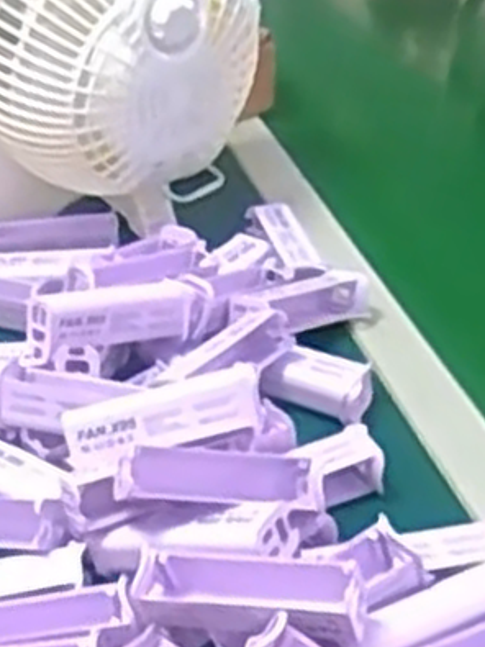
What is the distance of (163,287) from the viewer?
0.716m

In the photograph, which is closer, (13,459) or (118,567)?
(118,567)

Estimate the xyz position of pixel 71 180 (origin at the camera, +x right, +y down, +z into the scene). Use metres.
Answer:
(-0.122, -0.101, 0.835)

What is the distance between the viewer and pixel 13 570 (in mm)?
583

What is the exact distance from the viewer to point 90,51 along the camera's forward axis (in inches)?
30.54

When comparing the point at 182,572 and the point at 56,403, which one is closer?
the point at 182,572

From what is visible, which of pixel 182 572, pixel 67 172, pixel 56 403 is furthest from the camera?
pixel 67 172

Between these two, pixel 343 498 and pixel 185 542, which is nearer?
pixel 185 542

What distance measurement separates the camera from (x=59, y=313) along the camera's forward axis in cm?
66.3

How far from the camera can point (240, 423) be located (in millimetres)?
595

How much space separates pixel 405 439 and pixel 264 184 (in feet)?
1.130

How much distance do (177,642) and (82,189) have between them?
1.288 ft

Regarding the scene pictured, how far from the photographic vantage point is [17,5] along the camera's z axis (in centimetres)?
78.7

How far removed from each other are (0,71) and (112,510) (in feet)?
1.141

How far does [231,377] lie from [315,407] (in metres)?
0.117

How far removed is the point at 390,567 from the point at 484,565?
46 mm

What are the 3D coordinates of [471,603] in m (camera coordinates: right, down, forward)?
(0.102, 0.126, 0.550)

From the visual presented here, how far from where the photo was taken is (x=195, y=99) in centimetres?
80.5

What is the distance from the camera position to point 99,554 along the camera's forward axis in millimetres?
584

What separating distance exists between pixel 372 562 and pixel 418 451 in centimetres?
14.6

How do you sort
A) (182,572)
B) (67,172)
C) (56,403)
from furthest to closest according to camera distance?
(67,172)
(56,403)
(182,572)

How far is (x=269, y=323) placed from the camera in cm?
71.4

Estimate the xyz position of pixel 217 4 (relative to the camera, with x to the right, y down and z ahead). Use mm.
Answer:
(-18, -216, 804)
